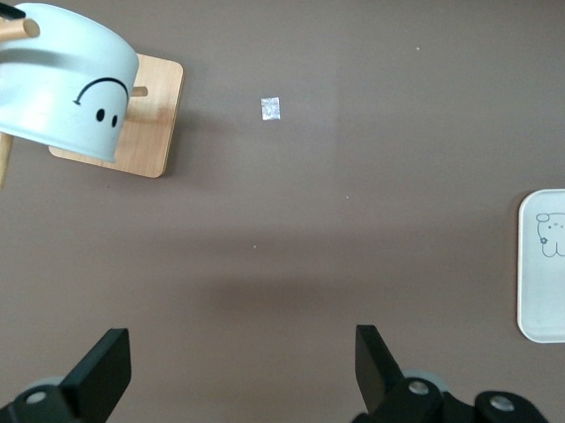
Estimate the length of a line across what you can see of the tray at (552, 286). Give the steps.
Real size ≈ 22.0 cm
Edges: (549, 189), (549, 343)
Apparent size = 343 - 189 = 154 px
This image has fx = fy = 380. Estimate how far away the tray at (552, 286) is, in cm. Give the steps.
Distance from the camera = focal length · real size / apparent size = 380 · 22.0 / 154 = 54.3 cm
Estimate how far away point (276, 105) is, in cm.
52.4
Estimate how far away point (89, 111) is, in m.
0.243
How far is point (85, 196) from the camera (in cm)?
53.4
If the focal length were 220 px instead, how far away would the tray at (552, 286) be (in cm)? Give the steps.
Distance from the camera = focal length · real size / apparent size = 220 · 22.0 / 154 = 31.4 cm
